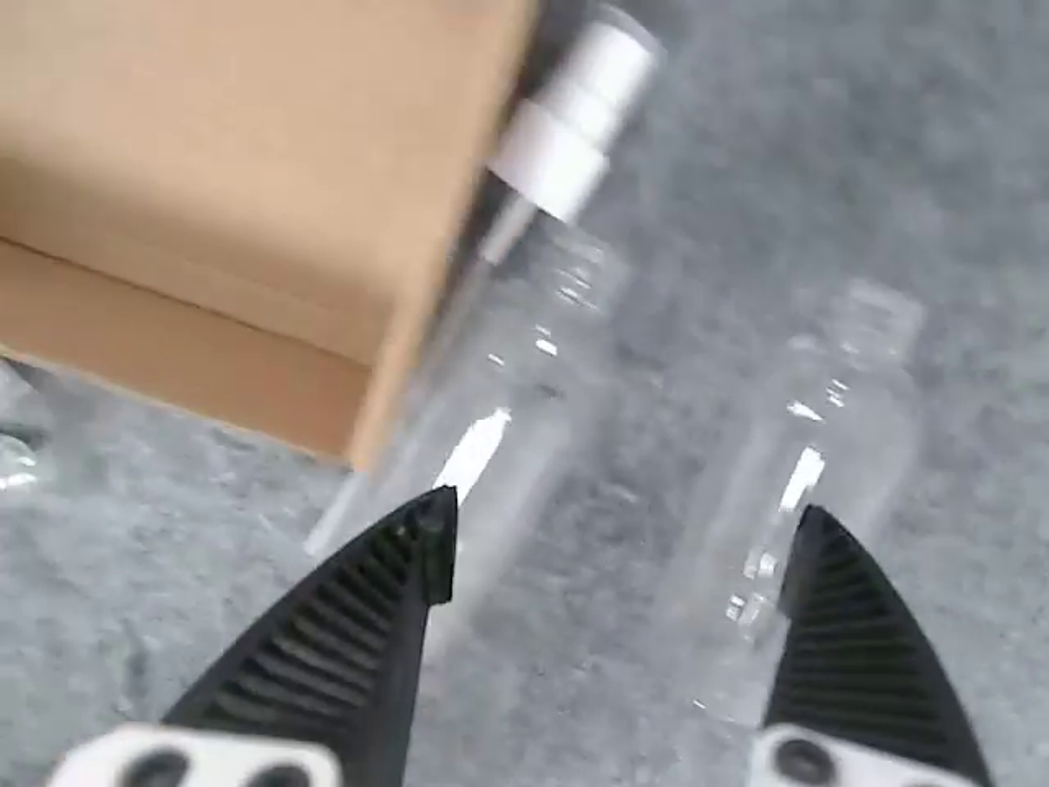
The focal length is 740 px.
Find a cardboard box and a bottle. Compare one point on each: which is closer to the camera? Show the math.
Cardboard box: at (238, 179), depth ~ 17.9 cm
Bottle: at (825, 435), depth ~ 20.3 cm
Compare the depths: 17.9 < 20.3
Answer: cardboard box
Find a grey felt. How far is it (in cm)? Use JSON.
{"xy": [817, 143], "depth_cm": 17.5}
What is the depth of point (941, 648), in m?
0.230
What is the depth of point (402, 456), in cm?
20.5
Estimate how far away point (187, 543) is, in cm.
21.4
